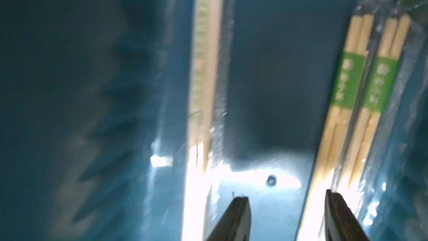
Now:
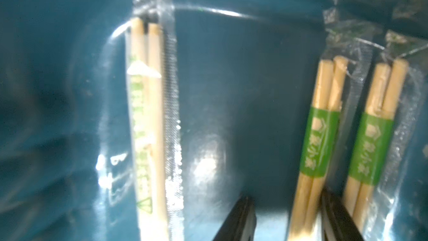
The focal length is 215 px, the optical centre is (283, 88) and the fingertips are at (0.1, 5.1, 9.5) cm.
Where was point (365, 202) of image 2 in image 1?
[373, 126]
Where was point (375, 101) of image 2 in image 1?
[386, 46]
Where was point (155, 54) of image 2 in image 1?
out of view
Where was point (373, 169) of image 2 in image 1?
[381, 99]
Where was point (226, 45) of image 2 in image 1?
out of view
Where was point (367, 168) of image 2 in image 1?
[376, 99]
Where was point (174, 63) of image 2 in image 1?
out of view
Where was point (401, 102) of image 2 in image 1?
[405, 47]
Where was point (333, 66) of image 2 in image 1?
[362, 20]
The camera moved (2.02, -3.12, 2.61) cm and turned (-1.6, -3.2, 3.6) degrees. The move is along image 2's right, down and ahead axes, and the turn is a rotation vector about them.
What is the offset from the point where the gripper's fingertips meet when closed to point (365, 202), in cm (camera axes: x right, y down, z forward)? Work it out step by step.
In image 1: (373, 126)
Lens distortion: small
Without the rotation = (373, 126) rotated by (1.6, 3.2, -3.6) degrees = (389, 115)
Disparity in y = 115 - 202 = -87 px
Pixels from centre = 115 - 88 = 27 px
Depth = (focal length * move down - pixels from centre * move ahead) / disparity = (215 * (-3.12) - 27 * 2.61) / (-87) = (-670.8 - 70.47) / (-87) = -741.27 / (-87) = 8.5 cm
Right of the camera ~ 3.2 cm
Down from the camera ~ 4.2 cm
From the fingertips = (right, down, depth) - fingertips = (3.2, 4.2, 8.5) - (0.1, 5.1, 9.5) = (3.1, -0.9, -1.0) cm
Between the fingers? maybe
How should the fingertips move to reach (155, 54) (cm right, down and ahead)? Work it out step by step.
In image 1: out of view, so can't triangulate
Estimated depth ~ 7.7 cm
Right of the camera = (x - centre x) * depth / focal length = (155 - 283) * 7.7 / 215 = -4.6 cm
Down from the camera = (y - centre y) * depth / focal length = (54 - 88) * 7.7 / 215 = -1.2 cm
From the fingertips = (right, down, depth) - fingertips = (-4.6, -1.2, 7.7) - (0.1, 5.1, 9.5) = (-4.7, -6.3, -1.8) cm
Between the fingers? no
